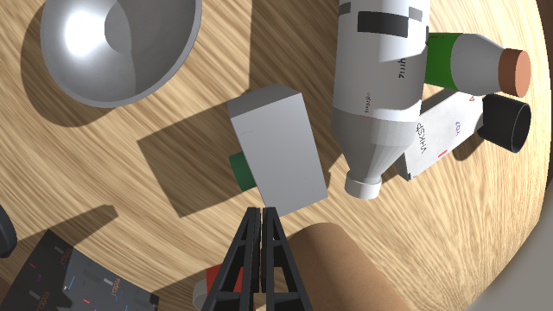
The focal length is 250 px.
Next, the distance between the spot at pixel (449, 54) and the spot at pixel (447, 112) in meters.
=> 0.101
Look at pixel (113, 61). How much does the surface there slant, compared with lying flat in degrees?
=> 30
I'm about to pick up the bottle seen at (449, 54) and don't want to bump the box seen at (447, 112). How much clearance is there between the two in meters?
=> 0.029
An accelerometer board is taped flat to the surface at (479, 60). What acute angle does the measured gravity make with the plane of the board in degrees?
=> 22
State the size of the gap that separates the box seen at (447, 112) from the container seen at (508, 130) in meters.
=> 0.012
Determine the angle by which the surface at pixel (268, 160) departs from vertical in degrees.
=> 90
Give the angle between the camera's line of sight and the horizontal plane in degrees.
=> 64
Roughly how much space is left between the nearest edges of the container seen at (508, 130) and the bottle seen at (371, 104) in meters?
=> 0.170
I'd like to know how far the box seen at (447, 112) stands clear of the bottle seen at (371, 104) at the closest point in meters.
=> 0.009
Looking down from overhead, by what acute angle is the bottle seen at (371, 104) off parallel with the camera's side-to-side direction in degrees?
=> 87
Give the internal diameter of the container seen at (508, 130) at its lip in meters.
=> 0.063
